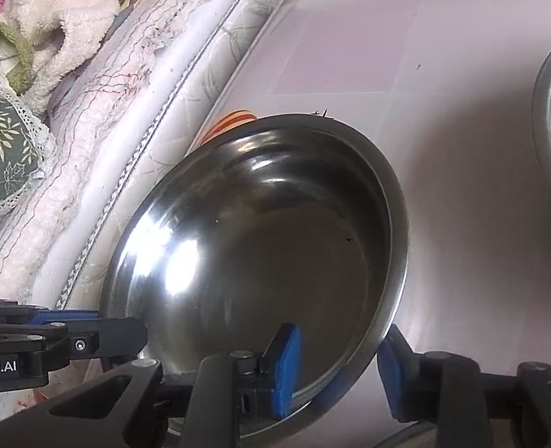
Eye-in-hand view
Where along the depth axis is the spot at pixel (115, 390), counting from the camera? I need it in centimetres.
8.2
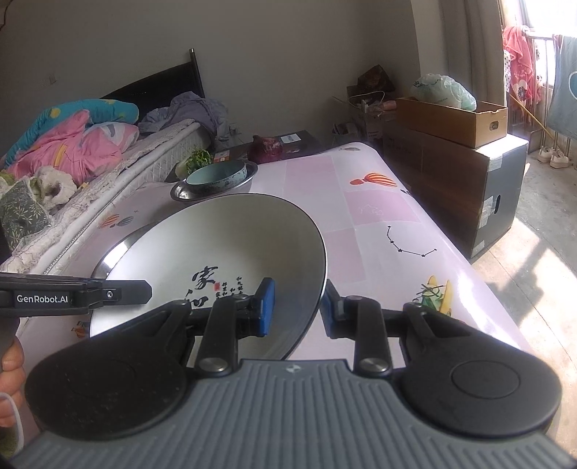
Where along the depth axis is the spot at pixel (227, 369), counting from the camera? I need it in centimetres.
5.7
